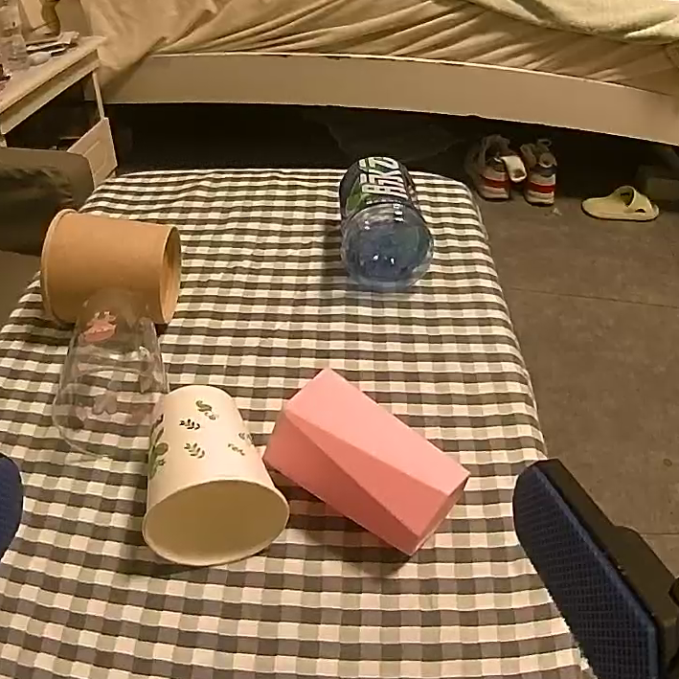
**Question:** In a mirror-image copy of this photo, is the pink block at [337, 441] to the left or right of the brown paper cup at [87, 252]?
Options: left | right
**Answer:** left

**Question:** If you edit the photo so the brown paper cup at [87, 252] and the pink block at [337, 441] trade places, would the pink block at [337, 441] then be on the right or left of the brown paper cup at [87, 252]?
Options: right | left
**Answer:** left

